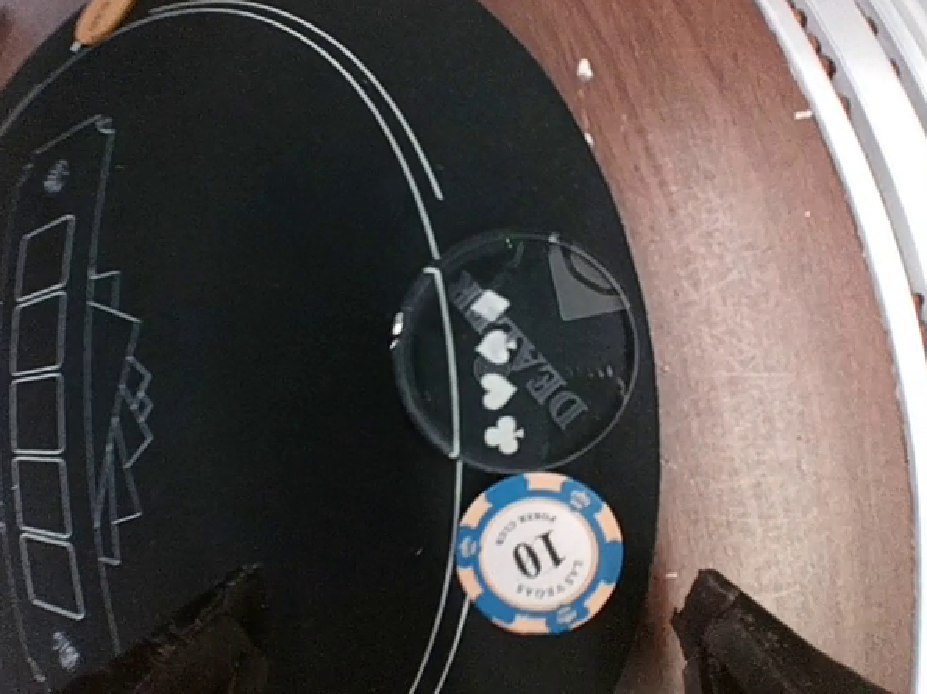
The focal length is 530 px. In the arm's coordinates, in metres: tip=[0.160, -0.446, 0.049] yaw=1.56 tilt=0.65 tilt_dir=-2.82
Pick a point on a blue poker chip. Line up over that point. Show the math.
Blue poker chip: pixel (539, 538)
Going straight down, the gripper lands at: (497, 576)
Error right in the image ~ 0.010 m
Error up in the image ~ 0.010 m
Image right, in the arm's axes = (cos(yaw), sin(yaw)) = (cos(1.56), sin(1.56)) = (0.011, 1.000)
Image up, in the arm's axes = (-sin(yaw), cos(yaw)) = (-1.000, 0.011)
Move = error right * image right + error up * image up = 0.010 * (0.011, 1.000) + 0.010 * (-1.000, 0.011) = (-0.010, 0.010) m
New position = tip + move = (0.160, -0.446) + (-0.010, 0.010) = (0.150, -0.436) m
Distance to move = sqrt((-0.010)**2 + 0.010**2) = 0.014 m
Lined up already (within 0.02 m)? 0.014 < 0.02, so yes
